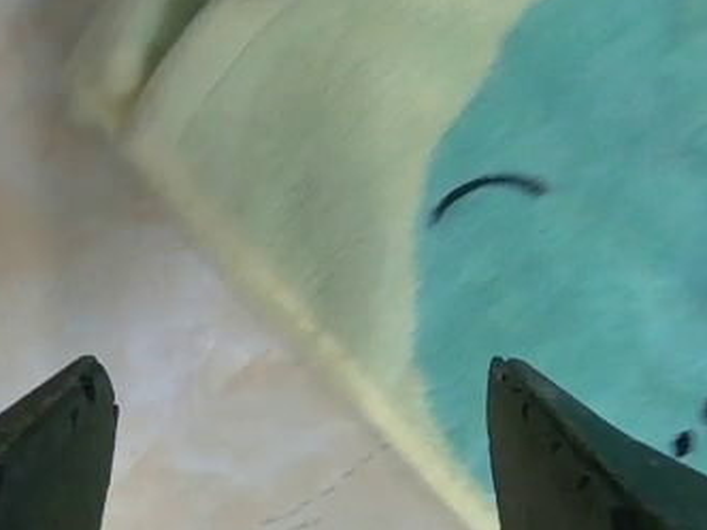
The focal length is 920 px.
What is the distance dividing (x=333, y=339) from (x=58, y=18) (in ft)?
0.306

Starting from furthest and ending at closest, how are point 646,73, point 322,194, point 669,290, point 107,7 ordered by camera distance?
point 669,290 > point 646,73 > point 322,194 > point 107,7

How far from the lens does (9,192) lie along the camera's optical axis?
177 mm

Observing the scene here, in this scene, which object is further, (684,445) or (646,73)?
(684,445)

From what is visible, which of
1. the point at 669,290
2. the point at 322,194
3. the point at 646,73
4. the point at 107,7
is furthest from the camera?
the point at 669,290

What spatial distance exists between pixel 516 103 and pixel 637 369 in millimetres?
84

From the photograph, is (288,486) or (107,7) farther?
(288,486)

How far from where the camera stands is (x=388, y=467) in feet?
0.792

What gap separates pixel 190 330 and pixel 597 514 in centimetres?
12.4

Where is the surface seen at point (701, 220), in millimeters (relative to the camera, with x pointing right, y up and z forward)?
(90, 12, 245)

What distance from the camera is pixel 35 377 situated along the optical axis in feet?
0.627

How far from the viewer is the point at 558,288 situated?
0.234m

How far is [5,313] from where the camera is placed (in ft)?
0.605

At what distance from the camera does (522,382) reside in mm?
135

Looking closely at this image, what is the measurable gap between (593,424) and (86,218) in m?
0.113

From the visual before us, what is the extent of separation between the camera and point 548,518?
0.115 meters

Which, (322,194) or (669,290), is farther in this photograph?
(669,290)

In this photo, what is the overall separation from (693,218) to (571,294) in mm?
39

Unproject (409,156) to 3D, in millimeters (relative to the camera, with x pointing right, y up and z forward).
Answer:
(12, 24, 208)

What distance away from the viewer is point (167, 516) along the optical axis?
0.709 feet

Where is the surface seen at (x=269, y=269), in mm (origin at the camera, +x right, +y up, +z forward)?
(-19, -1, 204)

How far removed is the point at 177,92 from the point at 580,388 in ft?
0.431

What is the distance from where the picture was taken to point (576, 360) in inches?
9.54
